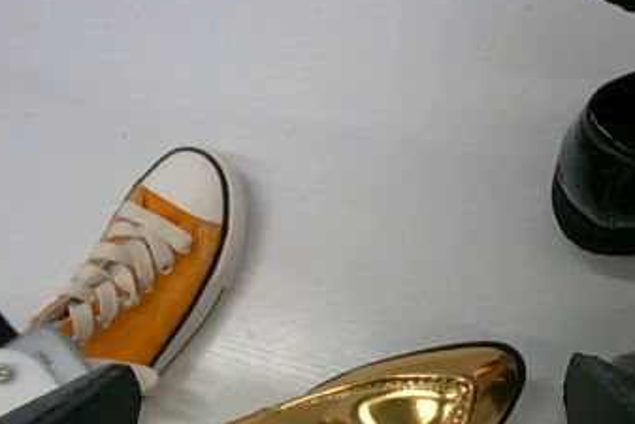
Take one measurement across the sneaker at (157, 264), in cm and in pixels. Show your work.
True size: about 8.1 cm
Edges: (107, 227), (213, 306)
Size in pixels = sqrt((213 - 107)^2 + (306 - 227)^2) = 132 px
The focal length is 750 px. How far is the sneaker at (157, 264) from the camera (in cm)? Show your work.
Distance = focal length * true size / size in pixels = 750 * 8.1 / 132 = 46.0 cm
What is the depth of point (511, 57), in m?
0.514
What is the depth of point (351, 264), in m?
0.488
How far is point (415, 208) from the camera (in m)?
0.492
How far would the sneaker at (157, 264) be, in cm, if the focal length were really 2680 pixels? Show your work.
Distance = focal length * true size / size in pixels = 2680 * 8.1 / 132 = 164.5 cm
